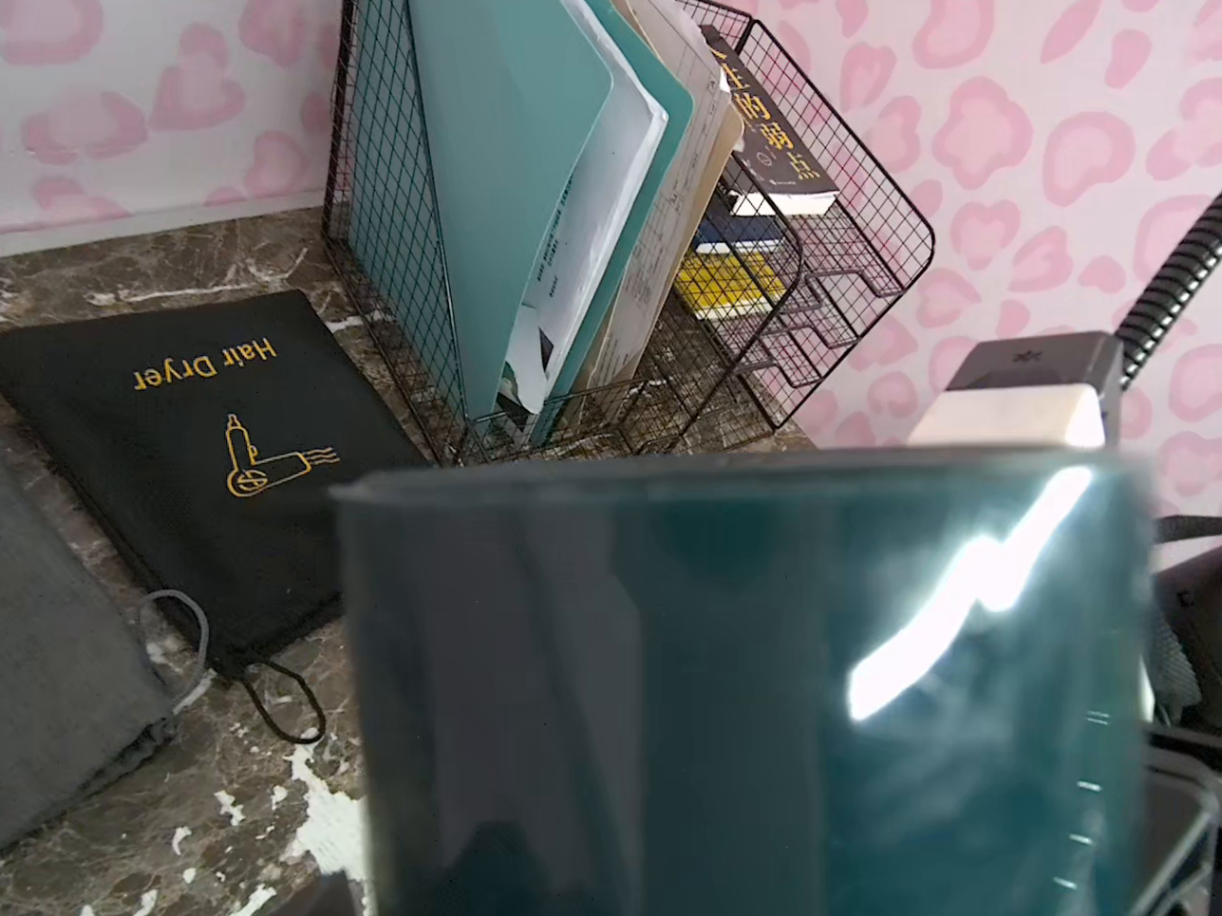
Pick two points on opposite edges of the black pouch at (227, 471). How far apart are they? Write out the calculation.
True size ≈ 19.8 cm
Opposite edges: (121, 552), (359, 372)
Size in pixels = √((359 - 121)² + (552 - 372)²) = 298 px
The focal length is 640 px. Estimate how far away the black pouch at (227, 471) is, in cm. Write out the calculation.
Depth = focal length × true size / size in pixels = 640 × 19.8 / 298 = 42.5 cm
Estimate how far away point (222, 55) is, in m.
0.479
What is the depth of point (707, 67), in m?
0.357
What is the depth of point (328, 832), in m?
0.373
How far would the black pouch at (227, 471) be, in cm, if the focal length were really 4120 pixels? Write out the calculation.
Depth = focal length × true size / size in pixels = 4120 × 19.8 / 298 = 273.7 cm
